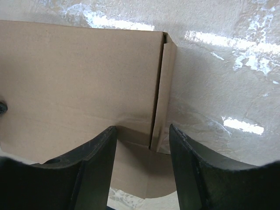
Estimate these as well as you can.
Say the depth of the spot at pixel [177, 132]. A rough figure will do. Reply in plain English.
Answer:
The depth at the spot at pixel [177, 132] is 0.12 m.
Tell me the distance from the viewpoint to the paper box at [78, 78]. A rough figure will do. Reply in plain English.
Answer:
From where the picture was taken, the paper box at [78, 78] is about 0.15 m away.
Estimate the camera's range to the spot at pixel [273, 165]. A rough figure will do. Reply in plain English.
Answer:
The estimated depth of the spot at pixel [273, 165] from the camera is 0.03 m.
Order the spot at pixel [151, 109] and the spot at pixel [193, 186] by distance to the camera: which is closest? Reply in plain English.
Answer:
Depth-wise, of the spot at pixel [151, 109] and the spot at pixel [193, 186], the nearer is the spot at pixel [193, 186].
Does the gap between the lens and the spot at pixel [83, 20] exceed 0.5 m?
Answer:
no
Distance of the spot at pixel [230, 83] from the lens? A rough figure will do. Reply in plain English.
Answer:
Along the camera's viewing axis, the spot at pixel [230, 83] is 0.16 m out.
